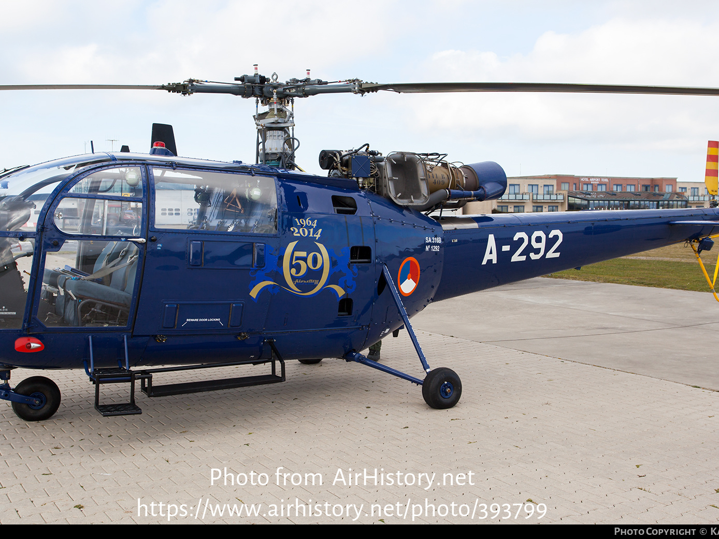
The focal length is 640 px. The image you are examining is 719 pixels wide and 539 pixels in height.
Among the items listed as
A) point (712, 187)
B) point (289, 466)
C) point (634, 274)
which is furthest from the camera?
point (634, 274)

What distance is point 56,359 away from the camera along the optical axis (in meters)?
5.69

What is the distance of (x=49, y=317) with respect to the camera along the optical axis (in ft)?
18.2

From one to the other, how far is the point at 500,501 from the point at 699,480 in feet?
5.51

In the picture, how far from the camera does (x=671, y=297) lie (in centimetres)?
1579

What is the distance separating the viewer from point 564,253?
8744 mm

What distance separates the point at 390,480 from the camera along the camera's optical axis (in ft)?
16.4

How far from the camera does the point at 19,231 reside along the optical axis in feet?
17.7

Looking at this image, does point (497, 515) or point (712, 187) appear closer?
point (497, 515)

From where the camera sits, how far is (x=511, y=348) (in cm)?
1037

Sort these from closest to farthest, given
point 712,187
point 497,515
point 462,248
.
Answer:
1. point 497,515
2. point 462,248
3. point 712,187

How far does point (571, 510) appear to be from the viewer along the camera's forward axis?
450 centimetres

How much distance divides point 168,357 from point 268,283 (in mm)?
1181

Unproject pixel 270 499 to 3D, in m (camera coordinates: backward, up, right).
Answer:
(-4.60, -1.66, -0.64)

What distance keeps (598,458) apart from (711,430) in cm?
164

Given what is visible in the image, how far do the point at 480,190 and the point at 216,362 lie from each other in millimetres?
3856

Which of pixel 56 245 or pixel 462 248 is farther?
pixel 462 248

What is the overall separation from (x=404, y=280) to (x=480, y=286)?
56.7 inches

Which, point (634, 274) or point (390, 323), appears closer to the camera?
point (390, 323)

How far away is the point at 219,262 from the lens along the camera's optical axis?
6013mm

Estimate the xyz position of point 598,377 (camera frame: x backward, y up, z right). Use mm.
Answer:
(-8433, -1407, 3098)

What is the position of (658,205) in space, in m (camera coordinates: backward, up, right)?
(-18.82, 1.84, 8.64)

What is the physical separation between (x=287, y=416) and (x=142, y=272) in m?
2.16
